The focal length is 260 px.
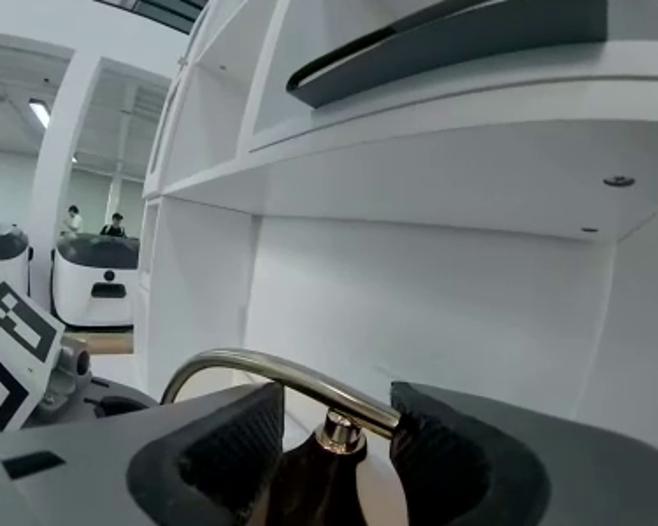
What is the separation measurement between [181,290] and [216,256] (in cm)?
11.3

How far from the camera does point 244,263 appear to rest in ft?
2.206

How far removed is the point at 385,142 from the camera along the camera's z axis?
11.6 centimetres

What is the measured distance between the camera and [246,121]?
0.710 feet

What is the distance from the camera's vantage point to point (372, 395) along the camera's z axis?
15.34 inches

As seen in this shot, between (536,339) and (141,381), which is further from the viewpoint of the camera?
(141,381)

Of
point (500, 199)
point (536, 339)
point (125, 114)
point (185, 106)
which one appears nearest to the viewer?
point (500, 199)

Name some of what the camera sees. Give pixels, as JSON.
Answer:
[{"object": "dark cap", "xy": [302, 511]}]

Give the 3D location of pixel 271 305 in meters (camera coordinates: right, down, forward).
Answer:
(-0.136, 0.101, 0.613)

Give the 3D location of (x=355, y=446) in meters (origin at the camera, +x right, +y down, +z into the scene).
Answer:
(0.009, 0.069, 0.088)

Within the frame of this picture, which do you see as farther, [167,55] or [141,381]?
[167,55]

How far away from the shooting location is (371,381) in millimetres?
395

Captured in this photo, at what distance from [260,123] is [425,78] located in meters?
0.158

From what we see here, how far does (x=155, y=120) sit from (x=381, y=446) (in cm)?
375.2

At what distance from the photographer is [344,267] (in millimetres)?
457

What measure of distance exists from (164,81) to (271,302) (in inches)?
90.56

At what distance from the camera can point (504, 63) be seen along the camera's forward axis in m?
0.071

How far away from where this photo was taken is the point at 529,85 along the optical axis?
6.6cm
